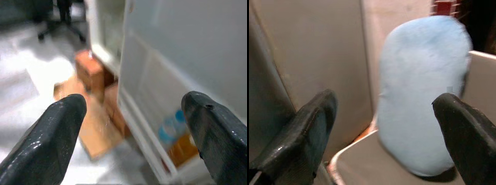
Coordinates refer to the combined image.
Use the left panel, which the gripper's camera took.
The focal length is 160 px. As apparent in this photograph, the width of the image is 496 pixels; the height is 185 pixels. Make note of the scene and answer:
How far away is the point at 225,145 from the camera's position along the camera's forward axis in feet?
0.204

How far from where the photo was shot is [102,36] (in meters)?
0.927

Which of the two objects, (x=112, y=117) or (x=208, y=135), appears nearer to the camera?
(x=208, y=135)

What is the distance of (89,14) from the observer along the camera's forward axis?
79.3cm

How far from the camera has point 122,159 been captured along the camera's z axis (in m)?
0.803

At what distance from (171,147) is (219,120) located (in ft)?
1.374

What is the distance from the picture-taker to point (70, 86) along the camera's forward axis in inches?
41.66

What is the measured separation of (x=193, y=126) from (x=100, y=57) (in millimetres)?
861

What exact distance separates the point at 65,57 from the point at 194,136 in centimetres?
130.7

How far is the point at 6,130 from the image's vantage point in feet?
2.750

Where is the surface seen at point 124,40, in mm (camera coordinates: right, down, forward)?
(-2, -143, 437)

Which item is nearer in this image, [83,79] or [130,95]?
[130,95]

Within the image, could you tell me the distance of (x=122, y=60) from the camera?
486 millimetres

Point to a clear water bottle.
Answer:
[169,129]

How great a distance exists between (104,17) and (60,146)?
2.903 ft

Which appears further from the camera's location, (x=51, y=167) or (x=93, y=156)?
(x=93, y=156)

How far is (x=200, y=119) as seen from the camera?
80mm

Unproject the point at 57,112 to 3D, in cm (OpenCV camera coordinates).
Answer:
(-3.0, 0.9, 6.9)
